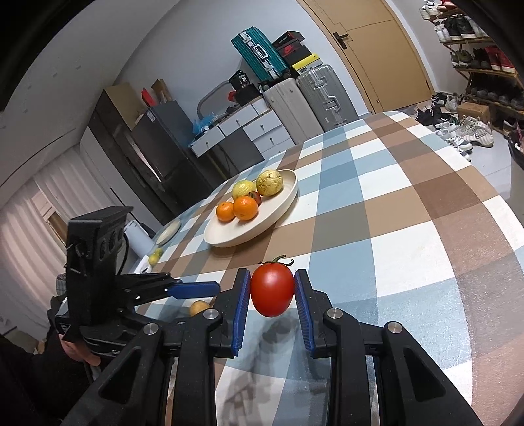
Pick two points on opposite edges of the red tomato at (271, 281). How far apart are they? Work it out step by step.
Actual span ≈ 3.5 cm
Edge pixels: (271, 261), (273, 317)
Apparent span = √((273 - 271)² + (317 - 261)²) = 56 px
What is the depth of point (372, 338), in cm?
6.4
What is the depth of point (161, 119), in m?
1.78
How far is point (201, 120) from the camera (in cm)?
206.0
